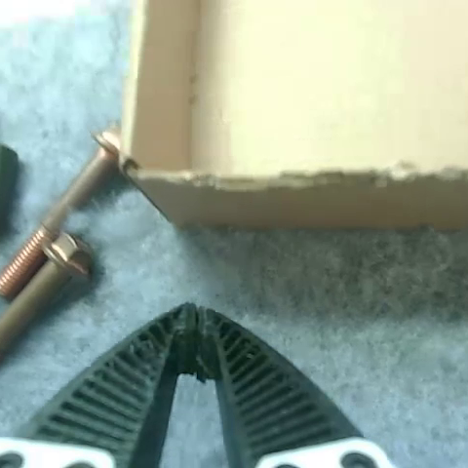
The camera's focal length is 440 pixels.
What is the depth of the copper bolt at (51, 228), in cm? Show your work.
Real size ~ 7.2 cm
Opposite edges: (6, 297), (116, 134)
Size in the image = sqrt((116 - 6)**2 + (297 - 134)**2) = 197 px
Distance from the camera = focal length * real size / size in the image = 440 * 7.2 / 197 = 16.1 cm
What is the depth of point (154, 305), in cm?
15.6
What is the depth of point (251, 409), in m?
0.088
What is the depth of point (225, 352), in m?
0.107
